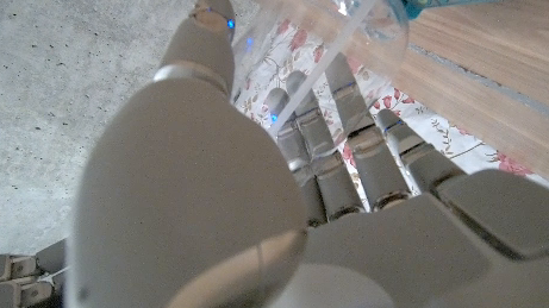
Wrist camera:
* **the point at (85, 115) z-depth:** 793 mm
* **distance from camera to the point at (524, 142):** 286 mm
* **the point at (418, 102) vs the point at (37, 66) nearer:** the point at (418, 102)
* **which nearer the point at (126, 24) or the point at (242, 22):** the point at (126, 24)
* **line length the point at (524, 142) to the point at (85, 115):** 969 mm
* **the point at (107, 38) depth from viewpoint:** 714 mm
